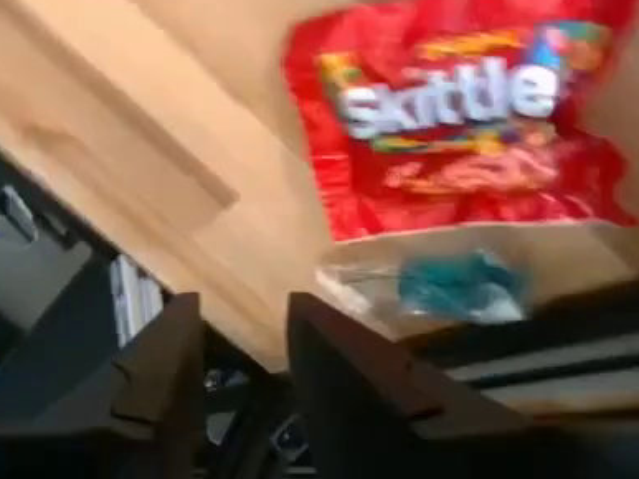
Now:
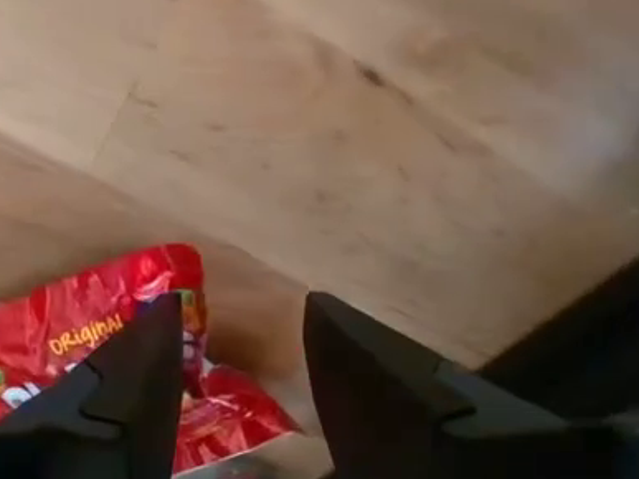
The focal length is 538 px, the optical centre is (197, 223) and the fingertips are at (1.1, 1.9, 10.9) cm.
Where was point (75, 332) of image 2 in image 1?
[457, 41]
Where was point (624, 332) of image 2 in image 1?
out of view
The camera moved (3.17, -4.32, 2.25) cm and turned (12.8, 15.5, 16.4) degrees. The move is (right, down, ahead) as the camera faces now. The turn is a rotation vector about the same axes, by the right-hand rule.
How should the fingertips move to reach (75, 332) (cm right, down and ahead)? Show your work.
Match in image 1: (457, 41)
Lens distortion: small
Corrected for the turn = (457, 41) rotated by (-12.8, -15.5, -16.4) degrees = (250, 137)
Disparity in y = 137 - 332 = -195 px
Pixels from centre = 137 - 223 = -86 px
Depth = (focal length · move down - pixels from centre · move ahead) / disparity = (538 · (-4.32) - (-86) · 2.25) / (-195) = (-2324.16 - (-193.5)) / (-195) = -2130.66 / (-195) = 10.9 cm
Right of the camera = (x - centre x) · depth / focal length = (75 - 197) · 10.9 / 538 = -2.5 cm
Down from the camera = (y - centre y) · depth / focal length = (332 - 223) · 10.9 / 538 = 2.2 cm
From the fingertips = (right, down, depth) - fingertips = (-2.5, 2.2, 10.9) - (1.1, 1.9, 10.9) = (-3.6, 0.3, 0.0) cm
Between the fingers? maybe
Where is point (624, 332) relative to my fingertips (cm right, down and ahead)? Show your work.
Match in image 1: out of view, so can't triangulate
Depth ≈ 10.5 cm
Right of the camera ≈ 8.5 cm
Down from the camera ≈ 2.2 cm
From the fingertips = (right, down, depth) - fingertips = (8.5, 2.2, 10.5) - (1.1, 1.9, 10.9) = (7.4, 0.3, -0.4) cm
Between the fingers? no
